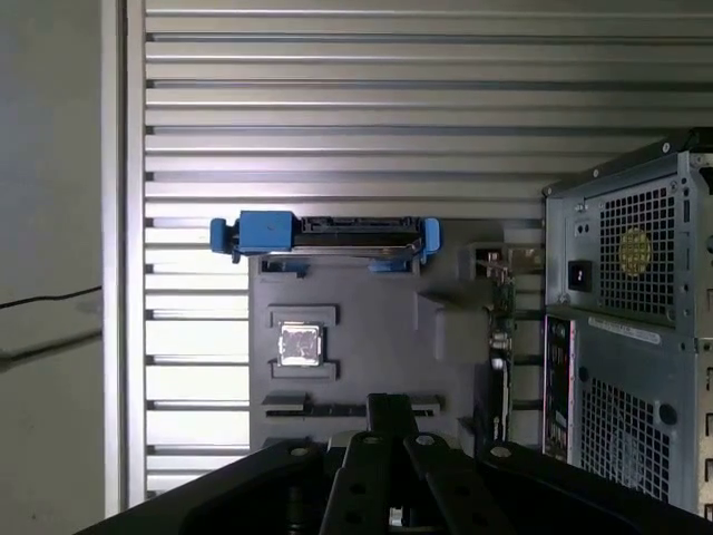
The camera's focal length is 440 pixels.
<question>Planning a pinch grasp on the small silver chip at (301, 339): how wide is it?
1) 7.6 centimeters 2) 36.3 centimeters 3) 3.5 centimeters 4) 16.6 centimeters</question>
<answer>3</answer>
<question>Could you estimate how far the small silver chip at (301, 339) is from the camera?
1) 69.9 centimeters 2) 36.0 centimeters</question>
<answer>2</answer>
